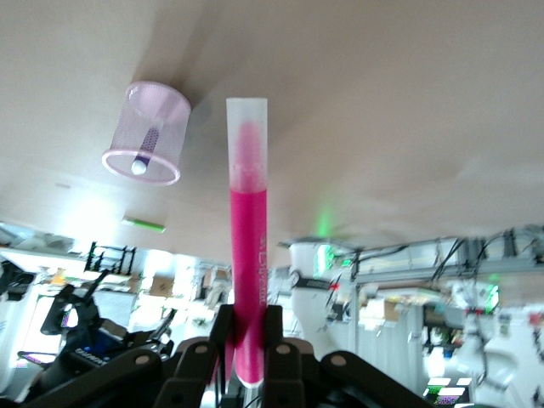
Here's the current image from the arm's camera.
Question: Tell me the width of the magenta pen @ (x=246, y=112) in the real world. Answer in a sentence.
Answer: The magenta pen @ (x=246, y=112) is approximately 0.014 metres in width.

